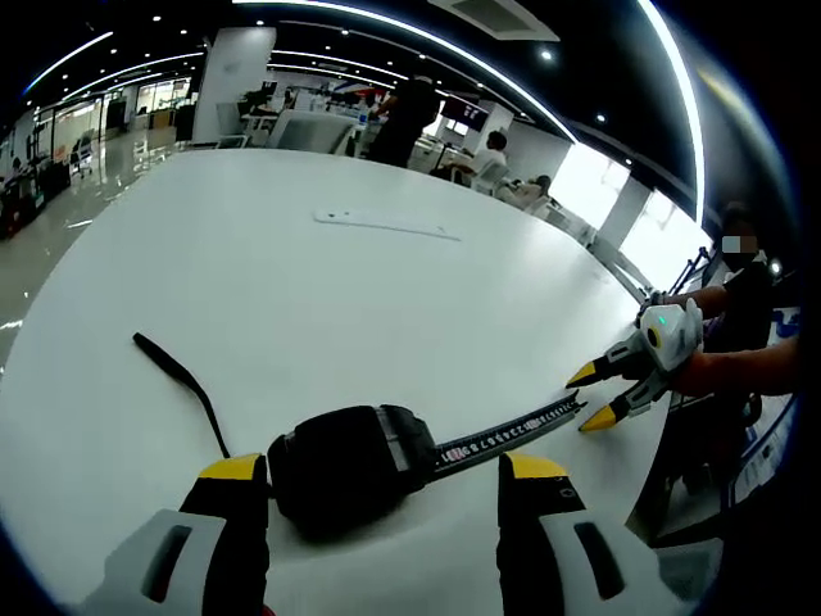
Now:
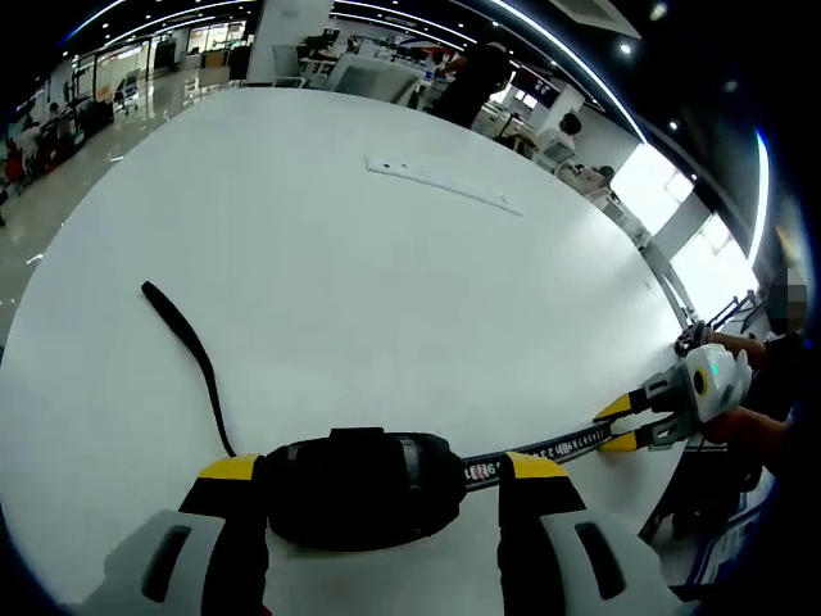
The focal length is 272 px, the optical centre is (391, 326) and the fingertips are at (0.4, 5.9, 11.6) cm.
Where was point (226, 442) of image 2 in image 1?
[227, 455]
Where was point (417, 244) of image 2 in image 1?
[370, 281]
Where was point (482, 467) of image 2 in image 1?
[457, 451]
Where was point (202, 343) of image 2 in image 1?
[194, 379]
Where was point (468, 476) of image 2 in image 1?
[446, 459]
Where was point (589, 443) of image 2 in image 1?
[557, 416]
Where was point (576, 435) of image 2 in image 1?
[543, 411]
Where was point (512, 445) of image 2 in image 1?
[483, 428]
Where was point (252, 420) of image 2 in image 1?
[248, 436]
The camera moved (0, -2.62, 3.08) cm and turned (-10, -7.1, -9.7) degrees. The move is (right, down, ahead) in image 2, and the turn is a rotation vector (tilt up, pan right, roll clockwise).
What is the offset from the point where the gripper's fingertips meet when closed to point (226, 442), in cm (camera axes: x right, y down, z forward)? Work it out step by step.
Same point in image 1: (227, 455)
Lens distortion: noticeable, but triangulation still works here
With the camera's turn undone = (227, 455) rotated by (10, 7.1, 9.7) degrees = (264, 372)
Parallax in y = 372 - 442 = -70 px
Pixels from centre = 372 - 326 = 46 px
Depth = (focal length * move down - pixels from centre * move ahead) / parallax = (272 * (-2.62) - 46 * 3.08) / (-70) = (-712.64 - 141.68) / (-70) = -854.32 / (-70) = 12.2 cm
Right of the camera: about -9.3 cm
Down from the camera: about 6.5 cm
From the fingertips = (right, down, depth) - fingertips = (-9.3, 6.5, 12.2) - (0.4, 5.9, 11.6) = (-9.7, 0.6, 0.6) cm
Between the fingers? no
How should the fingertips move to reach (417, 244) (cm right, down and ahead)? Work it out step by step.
Same point in image 1: (370, 281)
Lens distortion: too large to triangulate
Depth: about 29.6 cm
Right of the camera: about 2.9 cm
Down from the camera: about -9.2 cm
From the fingertips = (right, down, depth) - fingertips = (2.9, -9.2, 29.6) - (0.4, 5.9, 11.6) = (2.5, -15.1, 18.0) cm
Between the fingers? no
